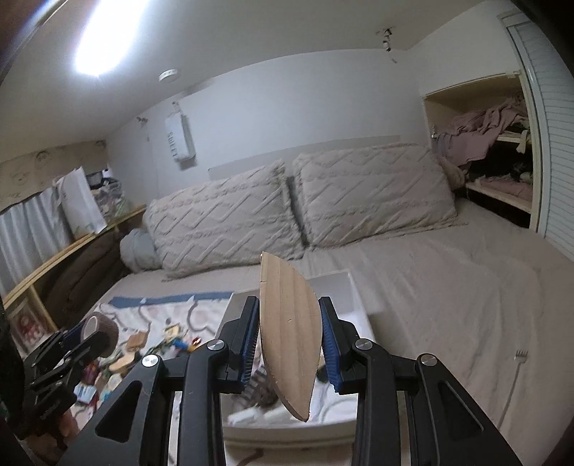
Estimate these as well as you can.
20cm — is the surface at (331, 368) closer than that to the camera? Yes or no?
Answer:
Yes
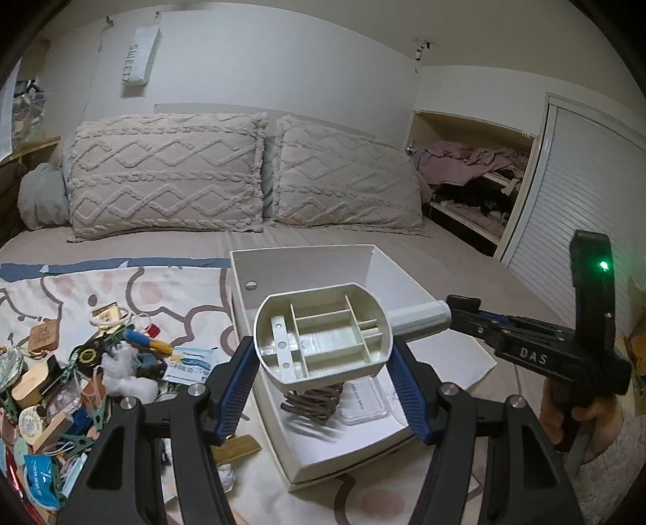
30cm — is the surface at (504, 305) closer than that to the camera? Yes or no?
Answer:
No
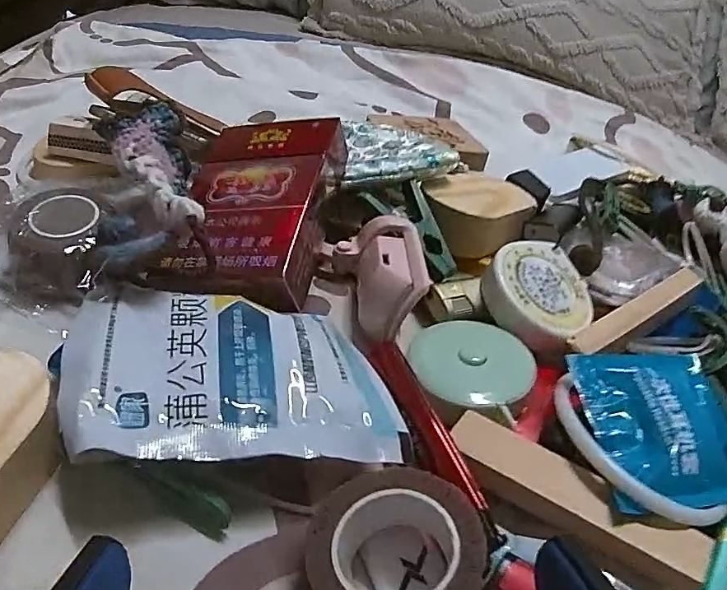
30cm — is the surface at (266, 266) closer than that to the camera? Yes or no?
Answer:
Yes
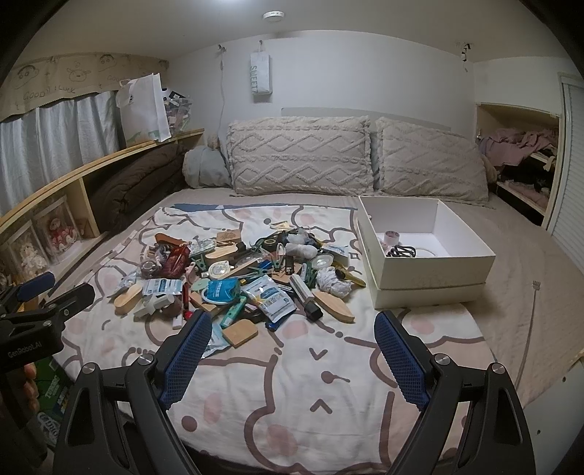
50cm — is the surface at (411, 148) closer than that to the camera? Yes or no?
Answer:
No
